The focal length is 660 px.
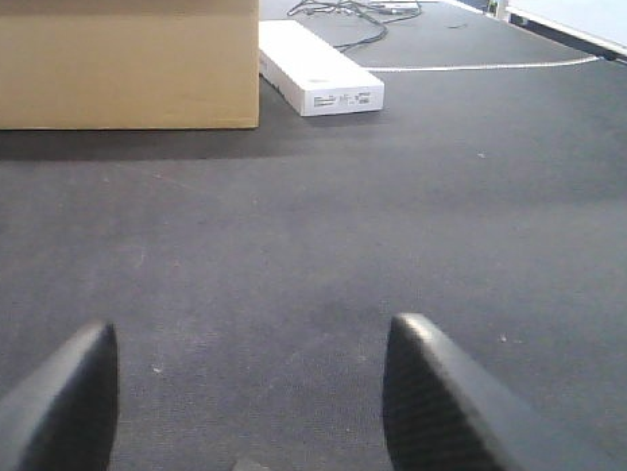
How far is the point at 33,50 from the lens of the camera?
88.0 cm

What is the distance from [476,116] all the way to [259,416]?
29.05 inches

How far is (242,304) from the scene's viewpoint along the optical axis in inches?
22.76

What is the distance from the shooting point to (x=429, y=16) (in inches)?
72.28

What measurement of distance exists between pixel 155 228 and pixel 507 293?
1.152 feet

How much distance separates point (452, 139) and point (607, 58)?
67.0 cm

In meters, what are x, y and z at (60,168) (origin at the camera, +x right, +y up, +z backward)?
(-0.323, 0.086, -0.826)

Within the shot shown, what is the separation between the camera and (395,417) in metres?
0.120

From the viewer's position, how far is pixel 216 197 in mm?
766

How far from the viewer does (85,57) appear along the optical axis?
2.930 ft

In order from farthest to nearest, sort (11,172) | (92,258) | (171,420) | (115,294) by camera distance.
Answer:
(11,172), (92,258), (115,294), (171,420)

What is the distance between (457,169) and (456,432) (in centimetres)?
80.2

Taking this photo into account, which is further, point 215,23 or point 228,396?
point 215,23

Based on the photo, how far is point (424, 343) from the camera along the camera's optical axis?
0.110 meters

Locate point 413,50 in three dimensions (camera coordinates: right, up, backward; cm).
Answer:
(21.9, 40.7, -147.2)

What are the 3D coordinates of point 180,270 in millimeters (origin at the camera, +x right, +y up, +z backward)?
(-125, -33, -621)

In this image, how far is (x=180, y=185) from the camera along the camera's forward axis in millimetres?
794

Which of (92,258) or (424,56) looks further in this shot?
(424,56)

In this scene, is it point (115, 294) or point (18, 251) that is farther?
point (18, 251)

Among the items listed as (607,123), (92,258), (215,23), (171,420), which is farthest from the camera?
(607,123)

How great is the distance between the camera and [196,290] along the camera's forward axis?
0.592m

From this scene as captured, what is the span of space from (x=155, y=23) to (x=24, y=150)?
248 millimetres

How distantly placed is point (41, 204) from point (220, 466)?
17.15 inches
